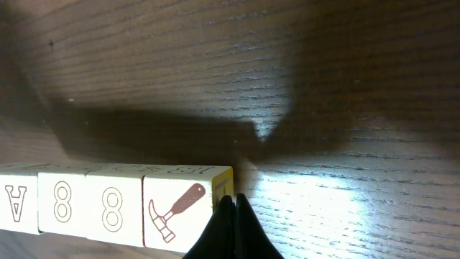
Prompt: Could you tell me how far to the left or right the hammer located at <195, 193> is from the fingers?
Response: Left 12 mm

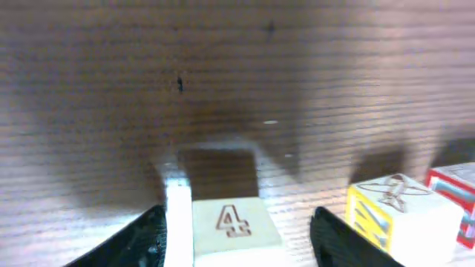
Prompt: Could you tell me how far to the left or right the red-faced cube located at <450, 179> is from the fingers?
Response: Right 104 mm

